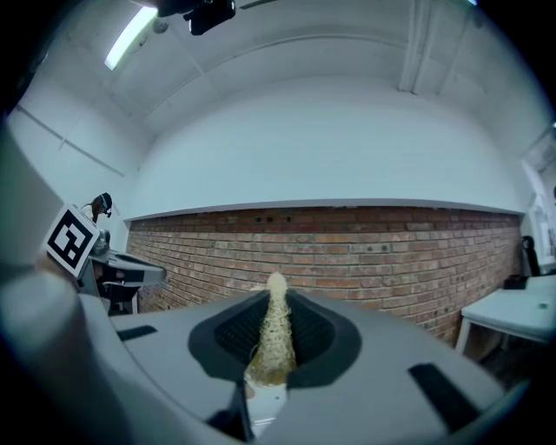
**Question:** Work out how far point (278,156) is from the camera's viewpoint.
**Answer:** approximately 738 mm

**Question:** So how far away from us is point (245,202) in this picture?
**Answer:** approximately 705 mm

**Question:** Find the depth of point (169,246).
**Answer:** approximately 966 mm

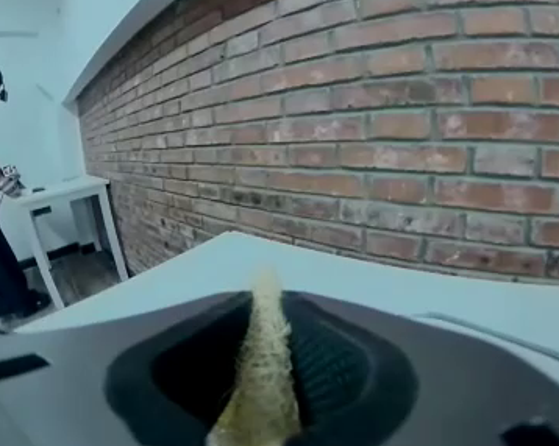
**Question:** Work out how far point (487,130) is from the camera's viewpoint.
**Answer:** approximately 292 mm

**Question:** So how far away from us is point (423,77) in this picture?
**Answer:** approximately 314 mm

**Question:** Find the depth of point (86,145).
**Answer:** approximately 1477 mm

